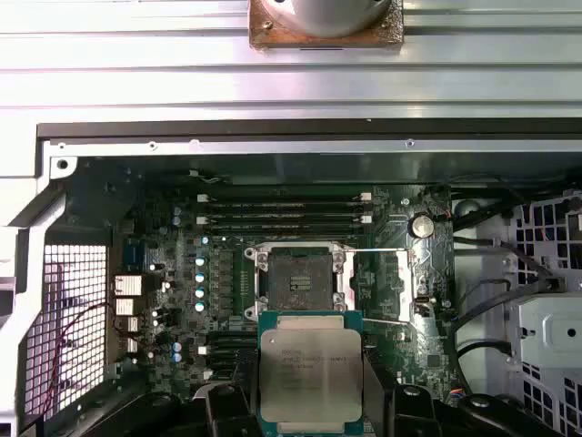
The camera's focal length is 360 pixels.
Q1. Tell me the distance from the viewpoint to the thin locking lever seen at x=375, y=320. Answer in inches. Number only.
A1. 13.0

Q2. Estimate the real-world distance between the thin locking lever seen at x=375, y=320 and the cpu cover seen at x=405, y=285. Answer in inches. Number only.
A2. 1.7

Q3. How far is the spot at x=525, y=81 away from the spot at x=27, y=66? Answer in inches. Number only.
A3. 19.9

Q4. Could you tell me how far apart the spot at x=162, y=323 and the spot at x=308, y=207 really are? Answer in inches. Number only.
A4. 6.8

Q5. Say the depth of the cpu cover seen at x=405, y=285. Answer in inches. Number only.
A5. 13.1

